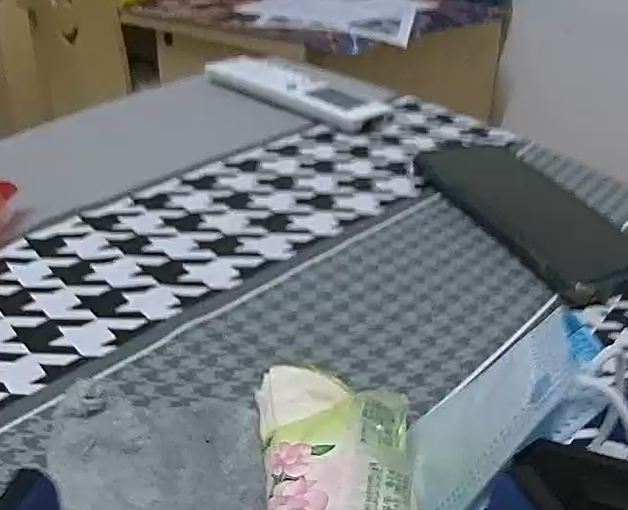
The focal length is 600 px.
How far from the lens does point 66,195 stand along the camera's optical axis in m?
0.36

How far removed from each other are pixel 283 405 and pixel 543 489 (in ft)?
0.28

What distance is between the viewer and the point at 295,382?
6.81 inches

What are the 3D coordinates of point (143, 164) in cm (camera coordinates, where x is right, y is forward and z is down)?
(-11.6, 39.5, -6.3)

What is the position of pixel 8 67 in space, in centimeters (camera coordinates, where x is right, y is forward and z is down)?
(-86.9, 150.3, -56.4)

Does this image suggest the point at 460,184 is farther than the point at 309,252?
Yes

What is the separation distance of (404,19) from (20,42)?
1.21m

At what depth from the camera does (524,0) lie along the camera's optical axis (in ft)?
3.37

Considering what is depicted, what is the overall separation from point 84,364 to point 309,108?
28.7 centimetres

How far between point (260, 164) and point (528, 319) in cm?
20.6

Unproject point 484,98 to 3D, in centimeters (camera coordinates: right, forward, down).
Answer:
(33.7, 111.8, -31.3)

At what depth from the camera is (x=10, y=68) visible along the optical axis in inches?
59.43

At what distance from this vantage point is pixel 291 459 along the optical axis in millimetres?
137

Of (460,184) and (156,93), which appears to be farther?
(156,93)

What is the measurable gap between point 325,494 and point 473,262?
21.2cm

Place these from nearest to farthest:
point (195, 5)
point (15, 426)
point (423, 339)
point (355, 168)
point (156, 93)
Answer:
point (15, 426) → point (423, 339) → point (355, 168) → point (156, 93) → point (195, 5)

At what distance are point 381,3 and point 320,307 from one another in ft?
2.58

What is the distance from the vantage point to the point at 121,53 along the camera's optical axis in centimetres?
96.3

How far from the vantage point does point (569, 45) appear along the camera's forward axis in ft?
3.30

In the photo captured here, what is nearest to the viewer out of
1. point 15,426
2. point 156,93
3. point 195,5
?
point 15,426

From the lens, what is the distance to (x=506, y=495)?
99mm

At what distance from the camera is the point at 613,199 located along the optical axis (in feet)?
1.27

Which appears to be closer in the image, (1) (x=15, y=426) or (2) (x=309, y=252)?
(1) (x=15, y=426)
